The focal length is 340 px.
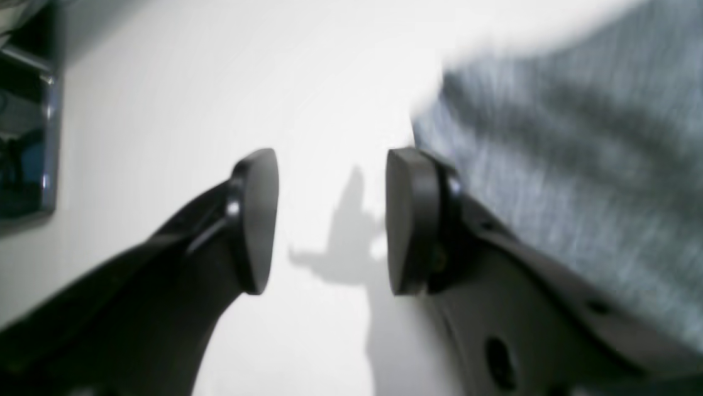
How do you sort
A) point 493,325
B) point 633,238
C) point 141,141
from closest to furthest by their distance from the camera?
point 493,325 → point 633,238 → point 141,141

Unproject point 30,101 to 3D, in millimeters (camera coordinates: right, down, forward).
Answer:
(-498, -149, 508)

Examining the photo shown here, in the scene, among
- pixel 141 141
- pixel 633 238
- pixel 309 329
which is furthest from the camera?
pixel 141 141

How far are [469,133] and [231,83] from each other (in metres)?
0.237

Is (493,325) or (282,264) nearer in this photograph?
(493,325)

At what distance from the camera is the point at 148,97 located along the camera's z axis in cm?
39.9

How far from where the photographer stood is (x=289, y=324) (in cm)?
28.0

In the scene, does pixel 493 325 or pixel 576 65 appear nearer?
pixel 493 325

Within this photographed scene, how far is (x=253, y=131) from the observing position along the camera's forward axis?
1.046ft

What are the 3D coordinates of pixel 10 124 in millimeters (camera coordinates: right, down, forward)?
(-540, -117, 517)

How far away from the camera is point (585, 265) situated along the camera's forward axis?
0.194 meters

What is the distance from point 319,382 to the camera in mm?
261

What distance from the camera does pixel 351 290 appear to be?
0.849 ft

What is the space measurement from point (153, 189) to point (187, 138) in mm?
75

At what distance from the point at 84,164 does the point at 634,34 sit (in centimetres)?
58.4

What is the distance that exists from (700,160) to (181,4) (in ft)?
1.552

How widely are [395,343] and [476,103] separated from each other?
173 mm

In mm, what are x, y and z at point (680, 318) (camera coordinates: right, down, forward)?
(167, 61, 175)

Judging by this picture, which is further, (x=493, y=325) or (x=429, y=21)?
(x=429, y=21)

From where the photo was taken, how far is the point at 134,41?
0.424 meters

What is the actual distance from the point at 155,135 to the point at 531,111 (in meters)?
0.379

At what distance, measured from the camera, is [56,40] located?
54.0 cm

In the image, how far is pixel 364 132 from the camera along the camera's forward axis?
0.266 metres
